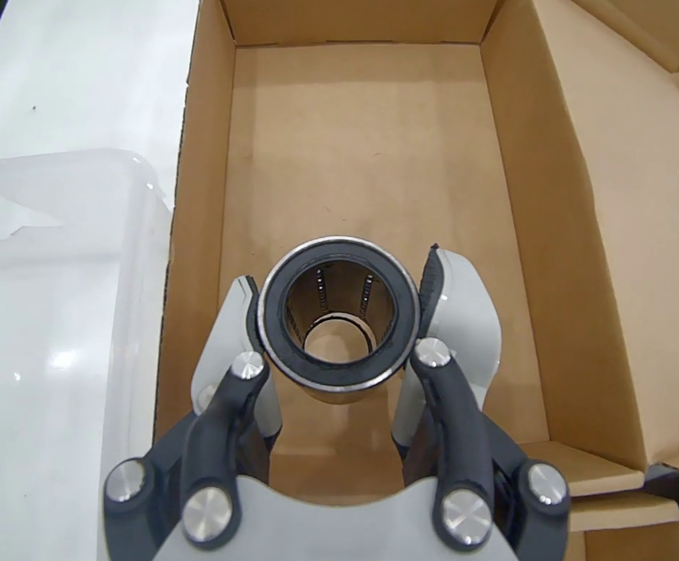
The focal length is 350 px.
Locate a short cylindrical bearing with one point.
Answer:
(368,296)

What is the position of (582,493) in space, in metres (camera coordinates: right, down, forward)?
(0.101, 0.089, 0.135)

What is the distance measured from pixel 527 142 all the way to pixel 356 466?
0.743 feet

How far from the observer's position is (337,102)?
0.264m

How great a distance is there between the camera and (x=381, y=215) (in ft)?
0.785

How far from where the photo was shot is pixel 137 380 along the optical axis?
12.8cm

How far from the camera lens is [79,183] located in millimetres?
158

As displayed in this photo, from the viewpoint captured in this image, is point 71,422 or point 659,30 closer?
point 71,422

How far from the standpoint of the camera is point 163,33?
11.47 inches

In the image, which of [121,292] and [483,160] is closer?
[121,292]

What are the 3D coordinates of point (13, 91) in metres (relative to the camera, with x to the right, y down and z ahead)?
(-0.275, -0.158, 0.278)

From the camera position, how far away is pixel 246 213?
0.241 meters

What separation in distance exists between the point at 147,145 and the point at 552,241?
0.955 ft

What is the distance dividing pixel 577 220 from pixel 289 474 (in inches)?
8.16

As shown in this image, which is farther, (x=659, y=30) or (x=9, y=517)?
(x=659, y=30)

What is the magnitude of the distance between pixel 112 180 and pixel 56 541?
21.2cm

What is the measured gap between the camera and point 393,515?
0.058m

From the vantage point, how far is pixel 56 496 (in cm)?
20.0
